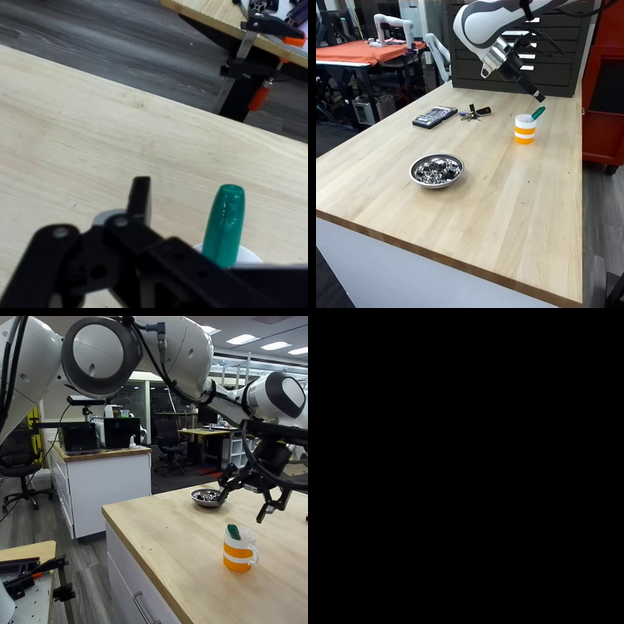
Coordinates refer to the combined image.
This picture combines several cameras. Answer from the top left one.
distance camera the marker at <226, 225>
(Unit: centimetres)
23.1 cm

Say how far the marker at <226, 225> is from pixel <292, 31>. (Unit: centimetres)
42.1 cm

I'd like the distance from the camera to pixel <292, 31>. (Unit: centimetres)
53.2 cm

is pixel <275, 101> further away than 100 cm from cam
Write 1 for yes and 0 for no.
1

